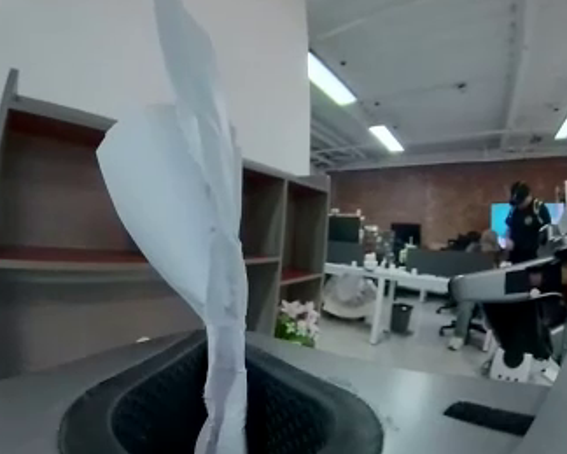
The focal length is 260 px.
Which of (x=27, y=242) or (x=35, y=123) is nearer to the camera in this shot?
(x=35, y=123)

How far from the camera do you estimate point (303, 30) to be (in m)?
1.03

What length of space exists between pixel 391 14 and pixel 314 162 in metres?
3.27

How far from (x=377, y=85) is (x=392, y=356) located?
9.817 feet

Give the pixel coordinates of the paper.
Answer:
(200, 176)

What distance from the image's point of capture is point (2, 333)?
27.8cm

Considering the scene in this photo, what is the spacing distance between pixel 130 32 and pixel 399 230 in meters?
5.59

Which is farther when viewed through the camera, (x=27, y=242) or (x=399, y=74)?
(x=399, y=74)

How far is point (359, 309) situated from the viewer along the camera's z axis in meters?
3.40

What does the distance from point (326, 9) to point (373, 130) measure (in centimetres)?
216.0

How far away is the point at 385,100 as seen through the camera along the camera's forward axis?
348.3cm

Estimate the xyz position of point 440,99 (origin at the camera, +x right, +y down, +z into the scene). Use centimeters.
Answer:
(219.6, -163.2, 329.7)

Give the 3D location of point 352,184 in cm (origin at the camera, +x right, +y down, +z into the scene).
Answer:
(146.7, -86.2, 567.8)

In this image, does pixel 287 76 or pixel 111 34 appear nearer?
pixel 111 34

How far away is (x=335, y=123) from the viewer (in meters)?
4.27

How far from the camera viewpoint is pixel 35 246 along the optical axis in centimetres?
32.9

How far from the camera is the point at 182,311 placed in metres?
0.61

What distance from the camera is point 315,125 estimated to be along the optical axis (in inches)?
168.15
